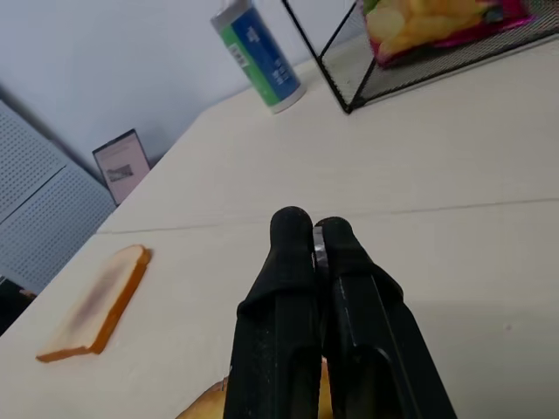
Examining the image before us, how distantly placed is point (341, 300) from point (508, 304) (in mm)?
117

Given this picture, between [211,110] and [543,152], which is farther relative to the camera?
[211,110]

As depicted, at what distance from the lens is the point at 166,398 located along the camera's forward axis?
21.8 centimetres

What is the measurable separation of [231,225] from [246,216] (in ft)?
0.06

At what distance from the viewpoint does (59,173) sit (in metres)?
1.34

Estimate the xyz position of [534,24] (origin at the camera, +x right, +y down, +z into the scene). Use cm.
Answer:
(20.3, -14.7, 27.3)

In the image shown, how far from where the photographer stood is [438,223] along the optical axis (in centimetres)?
19.2

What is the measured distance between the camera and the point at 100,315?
0.33 meters

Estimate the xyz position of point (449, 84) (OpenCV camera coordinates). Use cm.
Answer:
(14.3, -10.5, 28.6)

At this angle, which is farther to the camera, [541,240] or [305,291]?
[541,240]

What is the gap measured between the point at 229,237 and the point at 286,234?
9.48 inches

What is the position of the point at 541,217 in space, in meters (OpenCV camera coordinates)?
(0.123, 0.003, 0.160)

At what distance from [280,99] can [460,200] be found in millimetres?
332

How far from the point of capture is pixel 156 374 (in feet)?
0.79

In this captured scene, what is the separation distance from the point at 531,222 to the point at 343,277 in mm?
140

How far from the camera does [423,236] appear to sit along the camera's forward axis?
0.19 m

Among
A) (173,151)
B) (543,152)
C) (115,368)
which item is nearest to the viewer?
(543,152)

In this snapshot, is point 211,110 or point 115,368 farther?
point 211,110

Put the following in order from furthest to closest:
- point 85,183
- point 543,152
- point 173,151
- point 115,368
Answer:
point 85,183 → point 173,151 → point 115,368 → point 543,152

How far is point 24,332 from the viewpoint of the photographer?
0.47m

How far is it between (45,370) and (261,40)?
1.442 ft

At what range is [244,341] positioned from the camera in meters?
0.06

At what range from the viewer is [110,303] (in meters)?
0.34
